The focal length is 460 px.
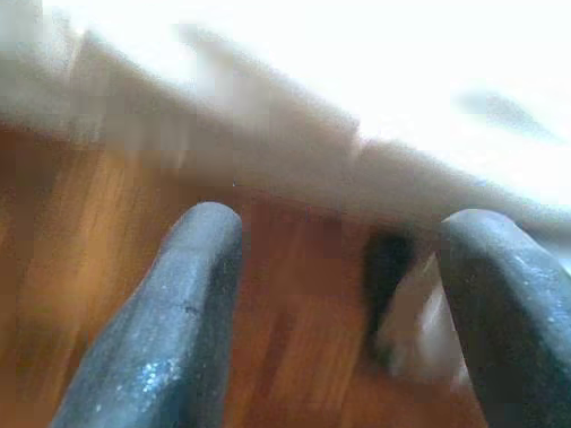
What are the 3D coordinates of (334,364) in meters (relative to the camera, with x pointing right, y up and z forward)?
(0.072, -0.220, 0.664)

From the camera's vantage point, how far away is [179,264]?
2.75 inches

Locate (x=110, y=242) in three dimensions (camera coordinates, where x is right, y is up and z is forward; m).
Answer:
(-0.259, -0.042, 0.688)

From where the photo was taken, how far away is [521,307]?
6.4cm

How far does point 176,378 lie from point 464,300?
0.187ft

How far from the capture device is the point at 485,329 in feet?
0.25

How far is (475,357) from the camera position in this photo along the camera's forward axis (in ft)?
0.27

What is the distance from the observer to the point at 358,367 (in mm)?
658

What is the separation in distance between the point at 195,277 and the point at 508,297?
0.157ft

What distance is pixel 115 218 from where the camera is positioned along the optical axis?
68.2 cm

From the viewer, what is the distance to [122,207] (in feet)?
2.23

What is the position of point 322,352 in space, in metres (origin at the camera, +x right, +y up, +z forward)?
(0.056, -0.203, 0.665)

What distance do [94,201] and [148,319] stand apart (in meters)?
0.68

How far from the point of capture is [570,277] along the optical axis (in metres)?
0.07

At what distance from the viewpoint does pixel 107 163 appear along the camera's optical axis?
67.8 cm
